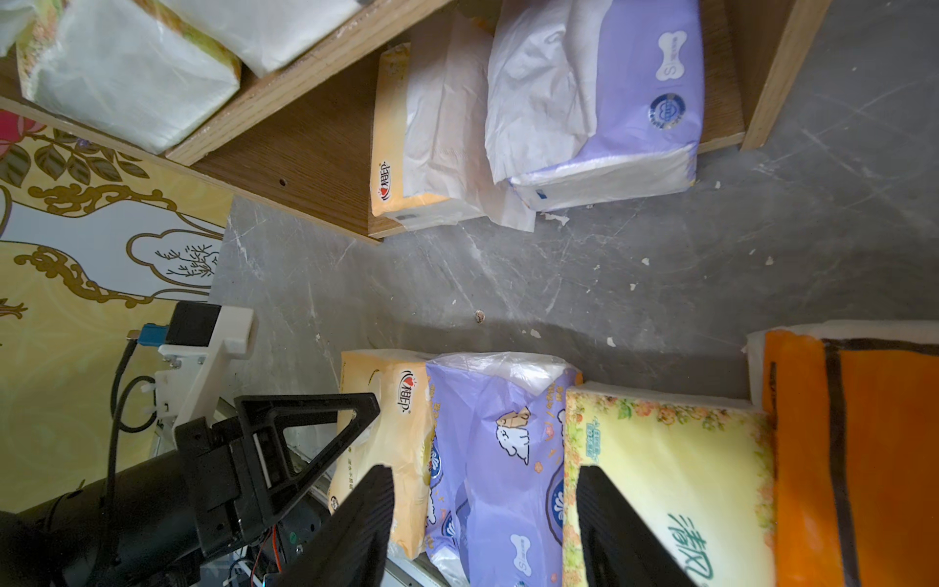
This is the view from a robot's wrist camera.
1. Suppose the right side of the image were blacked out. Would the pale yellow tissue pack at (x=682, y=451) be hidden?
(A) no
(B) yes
B
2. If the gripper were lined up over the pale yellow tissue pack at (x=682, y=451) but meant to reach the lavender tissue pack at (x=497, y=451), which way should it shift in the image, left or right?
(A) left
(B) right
A
